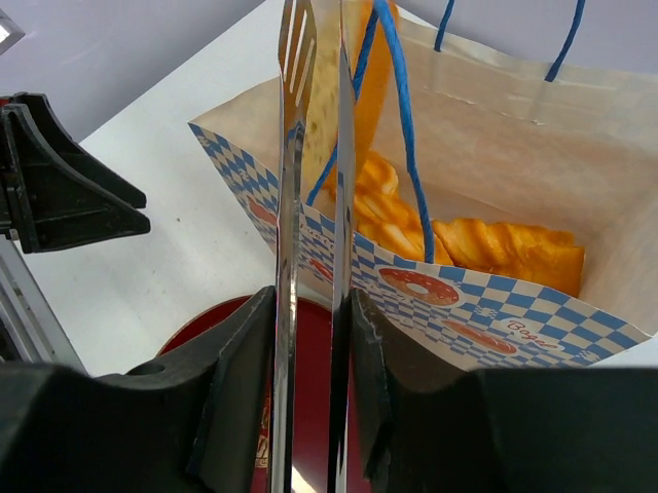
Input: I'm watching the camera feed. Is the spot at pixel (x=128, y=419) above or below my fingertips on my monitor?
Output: below
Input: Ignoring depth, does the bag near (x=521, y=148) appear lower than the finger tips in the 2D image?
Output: no
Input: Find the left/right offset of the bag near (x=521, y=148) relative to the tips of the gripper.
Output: right: 6.2 in
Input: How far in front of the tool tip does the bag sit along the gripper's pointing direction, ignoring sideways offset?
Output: 7.2 in
